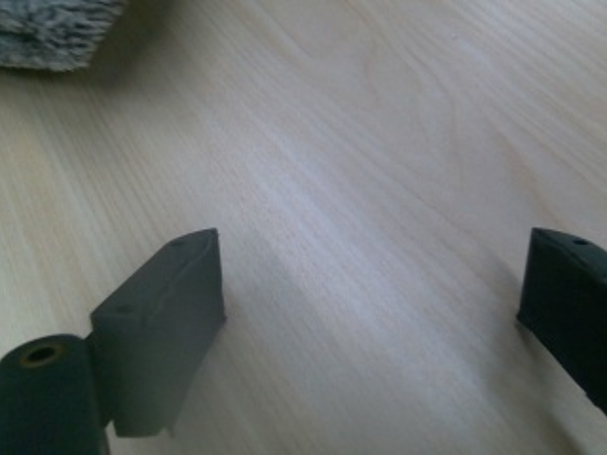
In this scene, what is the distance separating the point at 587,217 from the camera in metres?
0.110

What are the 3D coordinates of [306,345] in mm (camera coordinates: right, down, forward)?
(1, 29, 101)

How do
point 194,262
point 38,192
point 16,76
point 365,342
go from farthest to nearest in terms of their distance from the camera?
point 16,76
point 38,192
point 365,342
point 194,262

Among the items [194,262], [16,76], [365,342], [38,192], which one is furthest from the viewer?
[16,76]

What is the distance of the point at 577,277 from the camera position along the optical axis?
70mm

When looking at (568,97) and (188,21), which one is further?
(188,21)

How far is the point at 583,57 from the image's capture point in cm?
13.8

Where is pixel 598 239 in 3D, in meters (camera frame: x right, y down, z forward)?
(0.082, 0.003, 0.107)

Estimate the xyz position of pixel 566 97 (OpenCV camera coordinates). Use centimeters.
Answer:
(8.8, -4.4, 13.1)

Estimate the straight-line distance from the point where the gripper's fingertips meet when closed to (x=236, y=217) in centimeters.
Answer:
3.9

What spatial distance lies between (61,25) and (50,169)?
42 millimetres

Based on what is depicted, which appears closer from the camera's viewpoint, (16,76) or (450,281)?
(450,281)

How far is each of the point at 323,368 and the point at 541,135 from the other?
98 mm

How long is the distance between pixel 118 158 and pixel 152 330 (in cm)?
8.5

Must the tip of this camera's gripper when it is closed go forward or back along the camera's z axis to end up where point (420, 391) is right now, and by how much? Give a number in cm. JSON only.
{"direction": "back", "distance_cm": 1.8}

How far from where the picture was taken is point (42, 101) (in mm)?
145

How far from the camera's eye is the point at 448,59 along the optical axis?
14.2cm

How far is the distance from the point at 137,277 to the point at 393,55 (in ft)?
0.385

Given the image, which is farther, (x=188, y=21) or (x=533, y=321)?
(x=188, y=21)

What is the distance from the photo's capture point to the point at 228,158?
128 millimetres

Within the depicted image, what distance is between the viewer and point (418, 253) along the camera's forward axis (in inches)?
4.30

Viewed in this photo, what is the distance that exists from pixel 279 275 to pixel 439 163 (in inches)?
2.30

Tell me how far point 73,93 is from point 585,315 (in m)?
0.161

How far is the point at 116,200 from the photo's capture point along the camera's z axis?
124 millimetres

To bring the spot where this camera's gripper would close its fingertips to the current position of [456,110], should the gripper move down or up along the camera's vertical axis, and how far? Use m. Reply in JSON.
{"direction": "up", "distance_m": 0.047}

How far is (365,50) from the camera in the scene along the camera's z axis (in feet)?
0.480

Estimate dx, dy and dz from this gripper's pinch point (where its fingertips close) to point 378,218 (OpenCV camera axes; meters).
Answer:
(0.003, -0.011, 0.004)
